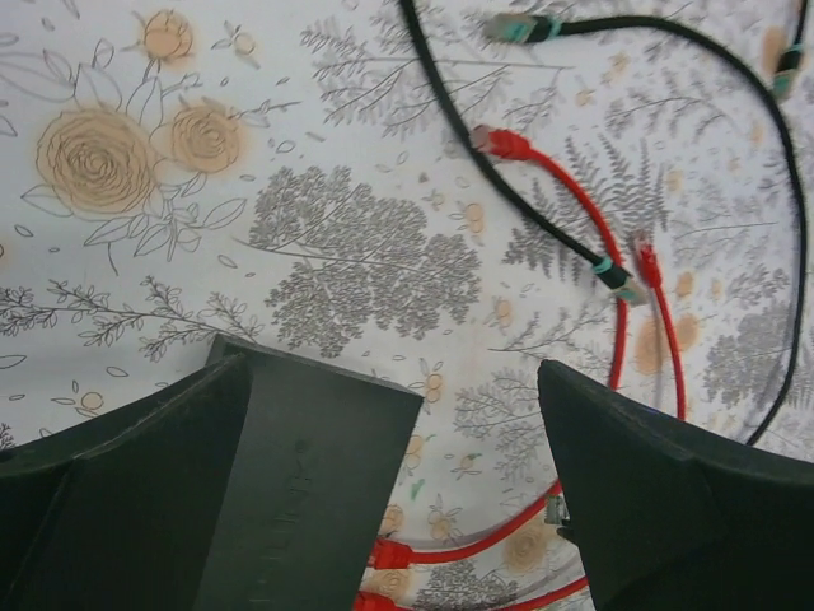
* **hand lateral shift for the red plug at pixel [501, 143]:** right 0.05m
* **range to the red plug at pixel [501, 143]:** 0.25m
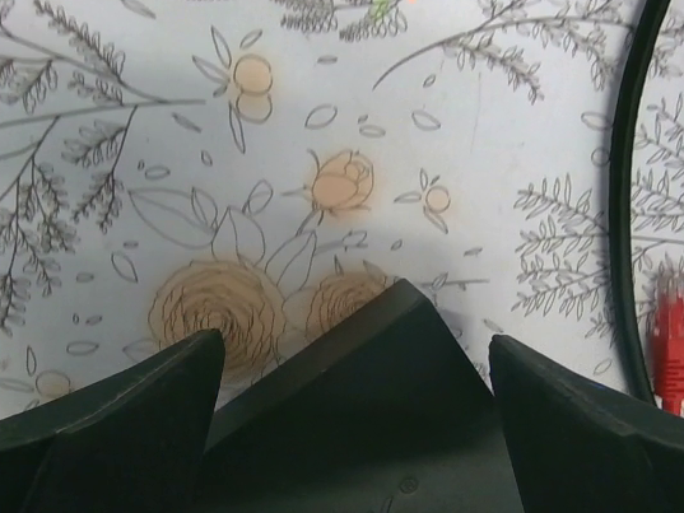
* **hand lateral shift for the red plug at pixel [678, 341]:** right 0.11m
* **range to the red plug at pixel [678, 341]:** 0.17m
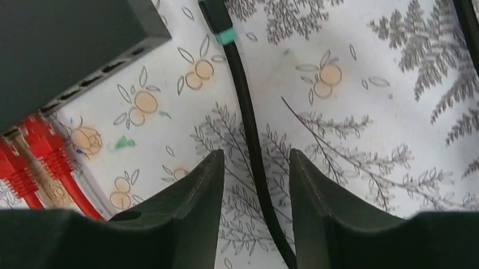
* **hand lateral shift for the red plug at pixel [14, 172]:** left 0.13m
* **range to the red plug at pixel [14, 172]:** 0.17m
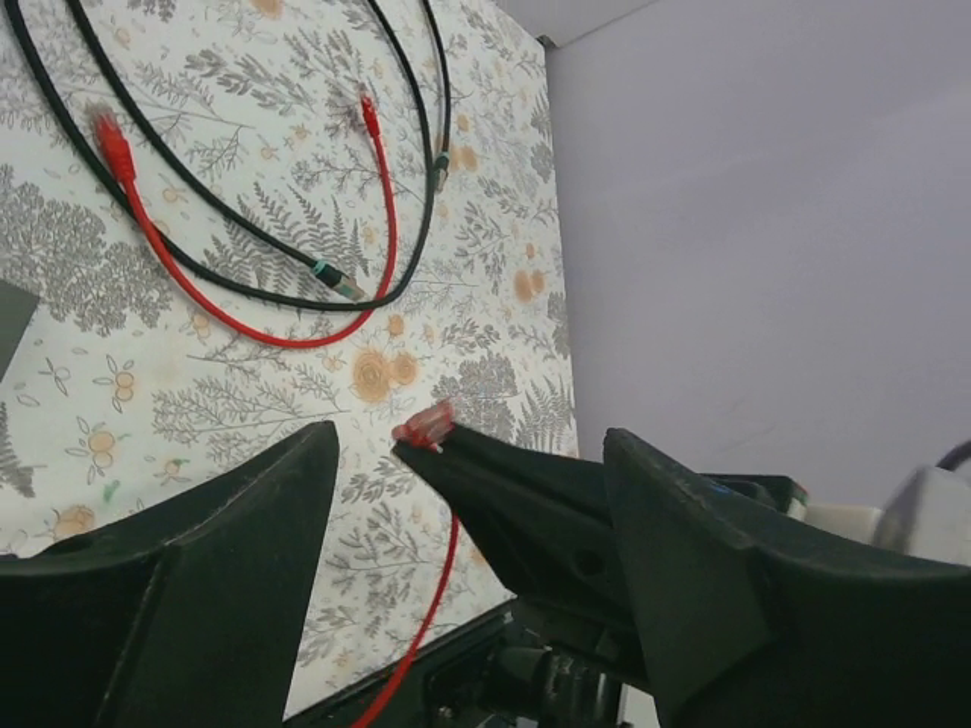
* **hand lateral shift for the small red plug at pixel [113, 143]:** left 0.20m
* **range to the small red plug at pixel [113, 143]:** 0.33m
